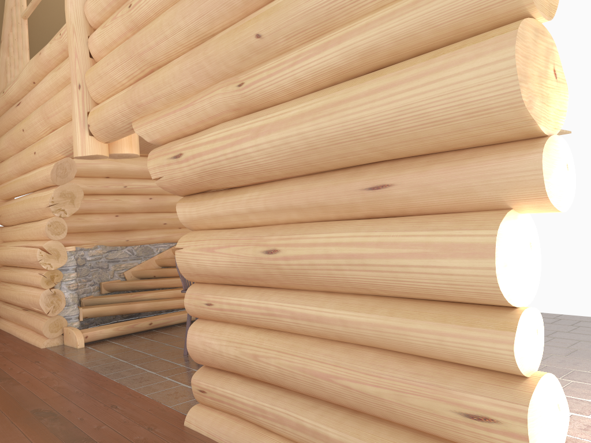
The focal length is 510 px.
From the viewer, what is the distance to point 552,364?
5369 mm

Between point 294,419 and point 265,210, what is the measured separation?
143 cm

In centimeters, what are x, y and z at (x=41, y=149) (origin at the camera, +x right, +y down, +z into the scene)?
(-368, -105, 742)

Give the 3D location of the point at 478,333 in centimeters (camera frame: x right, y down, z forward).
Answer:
(84, 52, 235)

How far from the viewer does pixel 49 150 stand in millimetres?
7199

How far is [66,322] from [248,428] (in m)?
5.28

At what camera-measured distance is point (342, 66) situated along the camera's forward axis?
2996 mm

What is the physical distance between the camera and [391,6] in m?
2.72

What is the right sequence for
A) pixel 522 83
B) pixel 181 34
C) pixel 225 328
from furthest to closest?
1. pixel 181 34
2. pixel 225 328
3. pixel 522 83

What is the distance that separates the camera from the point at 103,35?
571cm

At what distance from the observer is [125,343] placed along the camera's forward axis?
773 centimetres

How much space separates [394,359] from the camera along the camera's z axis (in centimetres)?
279

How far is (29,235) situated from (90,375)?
360cm

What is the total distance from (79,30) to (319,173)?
430cm

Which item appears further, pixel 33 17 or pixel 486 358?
pixel 33 17

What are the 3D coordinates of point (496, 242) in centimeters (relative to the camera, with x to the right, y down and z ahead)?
(88, 9, 225)

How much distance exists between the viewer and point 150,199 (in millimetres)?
10261

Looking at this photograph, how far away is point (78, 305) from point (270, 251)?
21.7ft

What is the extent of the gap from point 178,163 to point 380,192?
6.84 feet

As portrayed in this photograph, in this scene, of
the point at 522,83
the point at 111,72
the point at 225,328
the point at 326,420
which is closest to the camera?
the point at 522,83

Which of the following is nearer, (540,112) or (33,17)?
(540,112)

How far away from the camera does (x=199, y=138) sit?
4098 mm

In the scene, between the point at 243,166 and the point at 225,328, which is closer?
the point at 243,166
